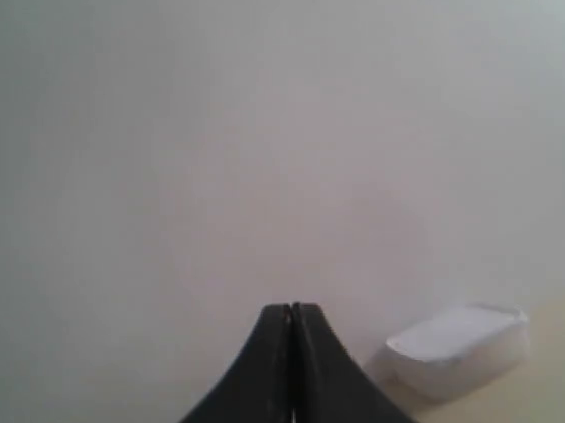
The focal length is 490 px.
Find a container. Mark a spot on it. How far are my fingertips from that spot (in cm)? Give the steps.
Where the fingertips would meet: at (293, 340), depth ~ 12.0 cm
Container: at (450, 354), depth ~ 66.6 cm
Forward = object depth - fingertip depth = 66.6 - 12.0 = 54.6 cm
Right of the fingertips ~ 21.8 cm
Down from the fingertips ~ 16.3 cm
Distance = sqrt(forward**2 + right**2 + down**2) = sqrt(54.6**2 + 21.8**2 + 16.3**2) = 61.0 cm
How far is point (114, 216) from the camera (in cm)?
62.4
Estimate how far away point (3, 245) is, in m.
0.583
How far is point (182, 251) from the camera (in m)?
0.655
